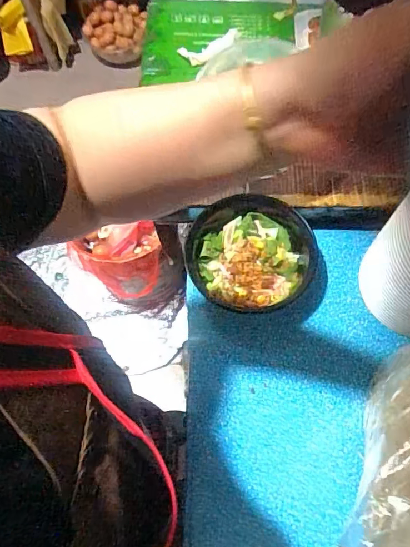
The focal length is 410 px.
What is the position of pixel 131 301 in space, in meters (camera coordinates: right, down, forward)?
(-0.218, 0.089, 1.252)

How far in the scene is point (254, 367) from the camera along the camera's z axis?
0.51 m

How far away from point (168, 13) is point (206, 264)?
0.41 meters

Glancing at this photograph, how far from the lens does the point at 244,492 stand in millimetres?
450

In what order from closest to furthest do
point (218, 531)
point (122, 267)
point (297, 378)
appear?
point (218, 531), point (297, 378), point (122, 267)

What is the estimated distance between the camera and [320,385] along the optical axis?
1.626 feet

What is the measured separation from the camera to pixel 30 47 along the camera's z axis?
1.48m

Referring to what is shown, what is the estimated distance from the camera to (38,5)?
55.25 inches

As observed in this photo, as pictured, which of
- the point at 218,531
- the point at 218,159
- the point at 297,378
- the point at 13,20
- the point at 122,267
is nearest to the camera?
the point at 218,159

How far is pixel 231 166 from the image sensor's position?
0.24m

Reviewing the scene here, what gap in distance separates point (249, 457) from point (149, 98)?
15.29 inches

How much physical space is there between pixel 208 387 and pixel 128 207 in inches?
11.07

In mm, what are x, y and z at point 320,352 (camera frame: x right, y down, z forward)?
(147, 102, 513)

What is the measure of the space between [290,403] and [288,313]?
0.377 feet

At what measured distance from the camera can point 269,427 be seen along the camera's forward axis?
0.48 metres

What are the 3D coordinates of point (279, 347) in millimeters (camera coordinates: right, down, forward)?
(95, 97, 518)

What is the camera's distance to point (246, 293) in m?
0.53

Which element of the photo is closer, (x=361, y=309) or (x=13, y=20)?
(x=361, y=309)

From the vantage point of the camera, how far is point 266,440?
473mm

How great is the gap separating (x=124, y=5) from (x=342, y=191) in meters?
1.38

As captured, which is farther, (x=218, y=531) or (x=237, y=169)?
(x=218, y=531)

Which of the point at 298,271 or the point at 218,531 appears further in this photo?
the point at 298,271

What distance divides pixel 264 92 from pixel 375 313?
1.317ft
